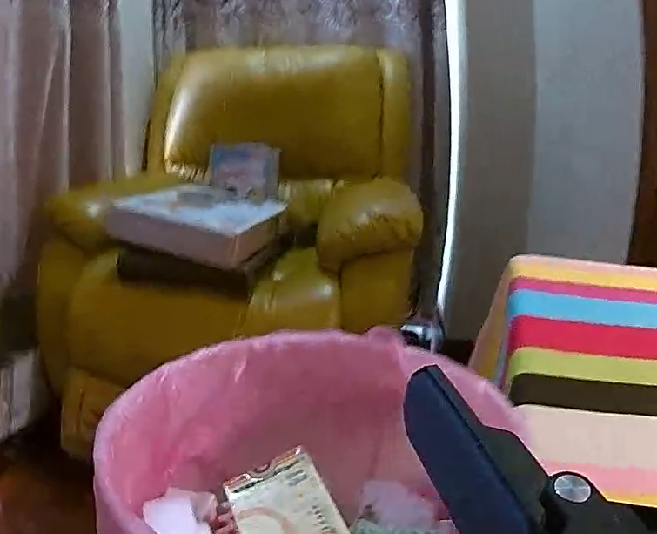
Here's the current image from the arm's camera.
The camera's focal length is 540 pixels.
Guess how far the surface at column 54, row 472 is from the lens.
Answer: The camera is 108.5 centimetres from the surface at column 54, row 472.
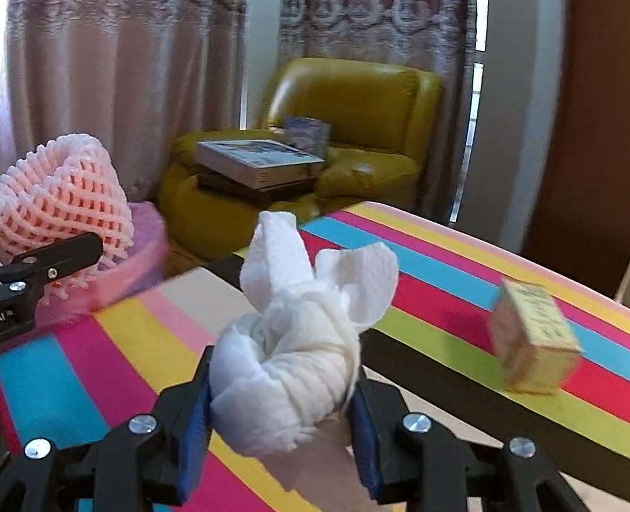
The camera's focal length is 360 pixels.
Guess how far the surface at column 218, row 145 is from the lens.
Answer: The camera is 118.4 centimetres from the surface at column 218, row 145.
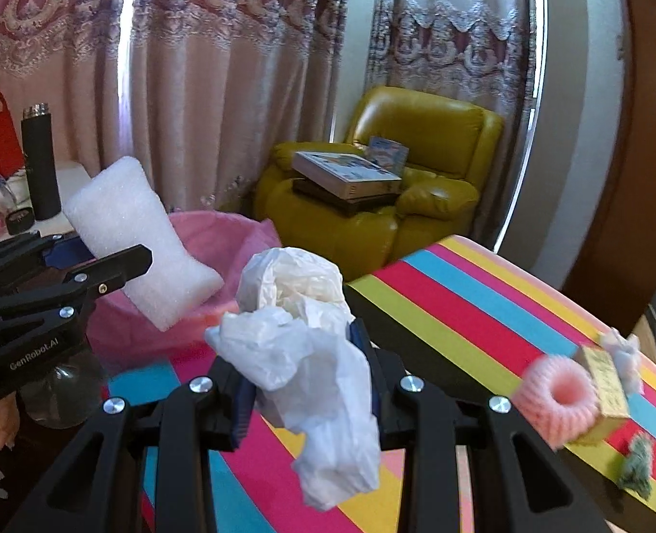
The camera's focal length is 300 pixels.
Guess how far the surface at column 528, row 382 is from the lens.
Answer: The camera is 17.5 centimetres from the surface at column 528, row 382.
